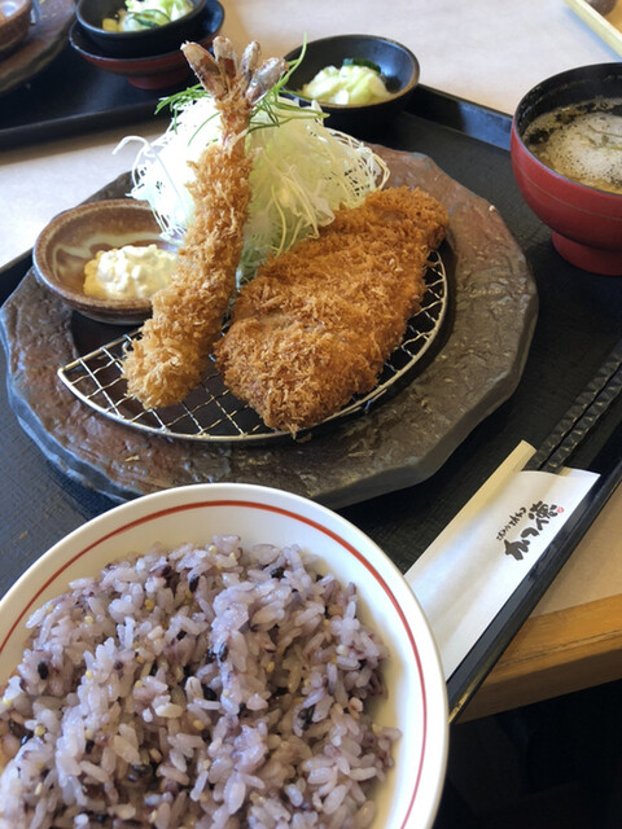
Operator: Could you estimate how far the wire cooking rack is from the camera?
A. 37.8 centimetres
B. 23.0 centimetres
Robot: A
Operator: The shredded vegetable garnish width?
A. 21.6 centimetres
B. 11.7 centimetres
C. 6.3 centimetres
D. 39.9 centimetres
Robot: B
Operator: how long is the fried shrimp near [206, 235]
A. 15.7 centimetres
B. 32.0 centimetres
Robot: A
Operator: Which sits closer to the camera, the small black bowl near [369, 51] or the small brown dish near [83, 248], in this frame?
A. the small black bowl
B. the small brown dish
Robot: B
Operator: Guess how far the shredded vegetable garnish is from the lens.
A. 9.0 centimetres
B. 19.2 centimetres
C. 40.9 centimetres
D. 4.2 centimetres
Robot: C
